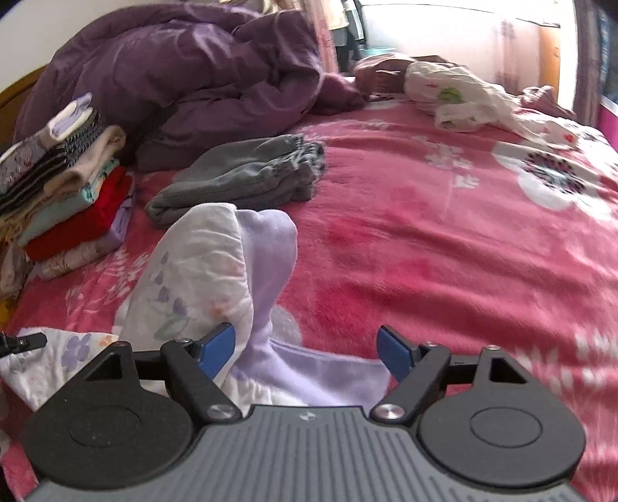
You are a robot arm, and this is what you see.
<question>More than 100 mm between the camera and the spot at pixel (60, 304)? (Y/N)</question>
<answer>Y</answer>
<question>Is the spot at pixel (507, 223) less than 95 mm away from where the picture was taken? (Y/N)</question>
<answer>N</answer>
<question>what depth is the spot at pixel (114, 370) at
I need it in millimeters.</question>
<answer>74 mm</answer>
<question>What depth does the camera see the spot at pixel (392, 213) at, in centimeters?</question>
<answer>26.0 cm</answer>
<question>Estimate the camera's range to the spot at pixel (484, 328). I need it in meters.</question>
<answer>0.168 m</answer>
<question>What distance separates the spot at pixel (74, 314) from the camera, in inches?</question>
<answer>9.9 in</answer>
